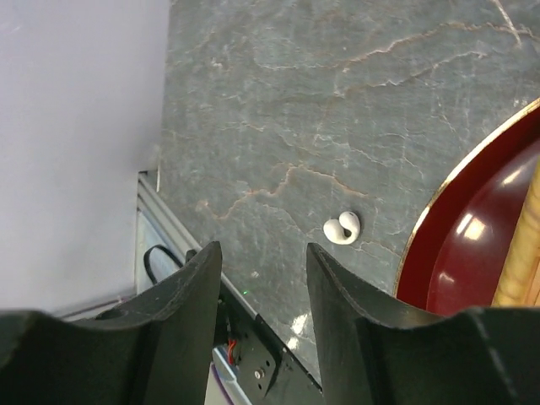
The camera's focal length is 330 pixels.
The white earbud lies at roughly 24 centimetres from the camera.
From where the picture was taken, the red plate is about 19 centimetres away.
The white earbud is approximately 3 centimetres in width.
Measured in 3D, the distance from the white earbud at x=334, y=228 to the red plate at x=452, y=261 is 8 centimetres.
